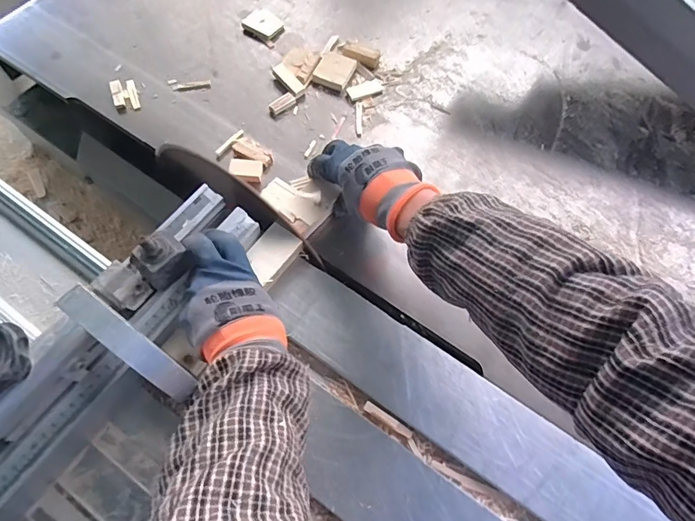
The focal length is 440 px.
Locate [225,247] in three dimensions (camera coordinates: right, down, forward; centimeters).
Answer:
(-11.6, -1.3, 41.9)

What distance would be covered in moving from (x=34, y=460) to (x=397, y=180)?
40.6 centimetres

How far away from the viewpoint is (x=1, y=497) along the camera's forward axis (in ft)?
1.170

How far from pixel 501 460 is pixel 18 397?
0.429 metres

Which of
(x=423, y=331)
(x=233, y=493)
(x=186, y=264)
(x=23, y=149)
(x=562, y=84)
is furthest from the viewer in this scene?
(x=23, y=149)

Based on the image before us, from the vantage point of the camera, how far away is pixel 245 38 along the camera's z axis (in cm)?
66.4

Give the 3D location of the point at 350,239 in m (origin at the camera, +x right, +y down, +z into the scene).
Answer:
(0.004, -0.028, 0.598)

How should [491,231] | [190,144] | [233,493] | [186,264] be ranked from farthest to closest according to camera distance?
[190,144] > [186,264] > [491,231] > [233,493]

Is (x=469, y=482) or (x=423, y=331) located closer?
(x=469, y=482)

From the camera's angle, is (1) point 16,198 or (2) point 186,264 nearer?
(2) point 186,264

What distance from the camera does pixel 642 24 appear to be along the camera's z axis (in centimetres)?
52.6

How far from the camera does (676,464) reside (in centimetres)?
22.1

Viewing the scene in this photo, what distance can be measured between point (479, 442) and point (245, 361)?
258 mm

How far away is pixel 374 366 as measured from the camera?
47.0cm

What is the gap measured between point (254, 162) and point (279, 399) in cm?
33.5

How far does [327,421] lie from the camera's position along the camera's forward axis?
0.442 m

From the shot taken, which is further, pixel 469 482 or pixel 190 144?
pixel 190 144

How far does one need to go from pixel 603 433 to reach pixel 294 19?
68.4cm

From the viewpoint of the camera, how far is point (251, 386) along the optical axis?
1.071 ft

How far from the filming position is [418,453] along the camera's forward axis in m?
0.444

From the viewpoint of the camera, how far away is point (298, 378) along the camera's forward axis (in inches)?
14.11

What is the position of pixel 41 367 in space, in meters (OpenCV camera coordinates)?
(-0.243, 0.085, 0.349)

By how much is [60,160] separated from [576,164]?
80.8cm
